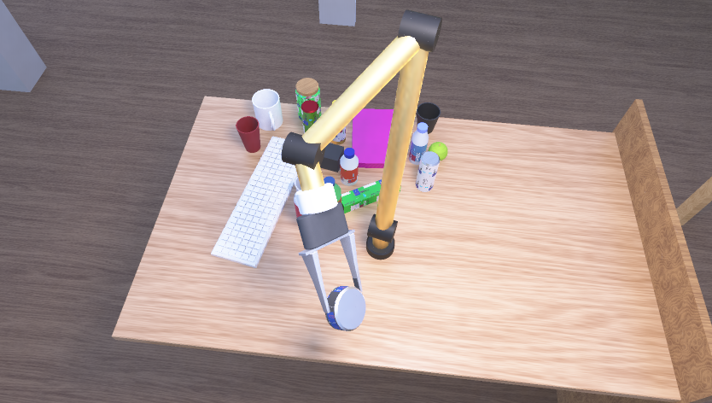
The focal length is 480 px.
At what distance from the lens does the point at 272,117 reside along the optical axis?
1464mm

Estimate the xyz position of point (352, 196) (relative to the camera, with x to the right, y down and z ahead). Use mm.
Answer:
(-11, -13, 1365)

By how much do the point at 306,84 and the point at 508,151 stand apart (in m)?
0.67

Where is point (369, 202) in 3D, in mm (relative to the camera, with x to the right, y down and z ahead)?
(38, 4, 1389)

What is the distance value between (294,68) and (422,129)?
1.60 meters

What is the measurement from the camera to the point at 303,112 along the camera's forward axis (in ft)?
4.66

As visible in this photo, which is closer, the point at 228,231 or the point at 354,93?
the point at 354,93

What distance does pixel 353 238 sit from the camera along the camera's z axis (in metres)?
0.95

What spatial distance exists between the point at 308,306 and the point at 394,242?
0.927ft

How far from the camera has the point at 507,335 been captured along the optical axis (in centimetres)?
119.3

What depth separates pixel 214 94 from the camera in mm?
2640

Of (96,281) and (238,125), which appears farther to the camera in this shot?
(96,281)

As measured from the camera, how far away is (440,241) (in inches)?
52.53

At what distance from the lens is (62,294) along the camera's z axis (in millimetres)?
1995

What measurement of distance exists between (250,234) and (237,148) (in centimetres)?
32.2

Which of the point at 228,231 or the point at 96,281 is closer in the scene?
the point at 228,231

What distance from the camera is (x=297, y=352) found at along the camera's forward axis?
1.16 metres

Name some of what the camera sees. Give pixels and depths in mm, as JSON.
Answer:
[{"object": "block", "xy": [332, 157], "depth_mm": 1415}, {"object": "cup", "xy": [252, 137], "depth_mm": 1425}, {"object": "can", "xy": [427, 171], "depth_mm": 1333}, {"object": "bottle", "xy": [418, 143], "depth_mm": 1396}]
